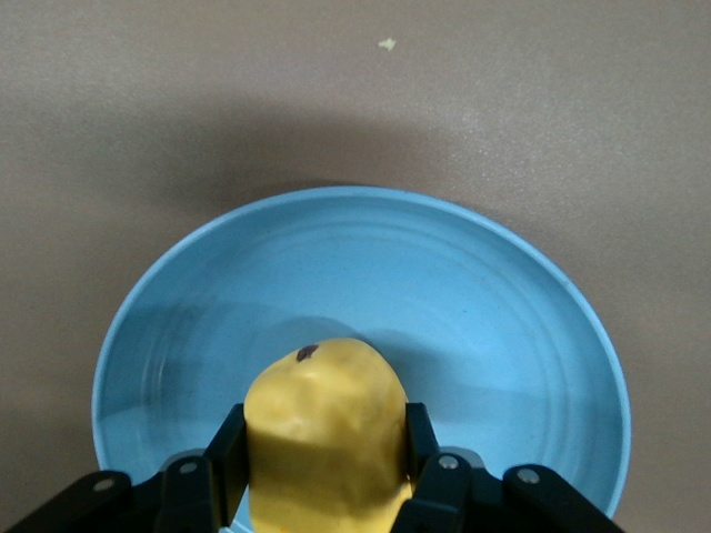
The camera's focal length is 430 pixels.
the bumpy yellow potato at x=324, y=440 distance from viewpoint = 12.7 cm
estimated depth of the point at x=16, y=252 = 16.9 cm
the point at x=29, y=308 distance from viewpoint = 17.5 cm
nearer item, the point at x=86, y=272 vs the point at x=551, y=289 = The point at x=551, y=289
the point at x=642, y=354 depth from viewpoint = 16.4 cm
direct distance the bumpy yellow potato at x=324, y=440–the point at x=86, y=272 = 11.8 cm
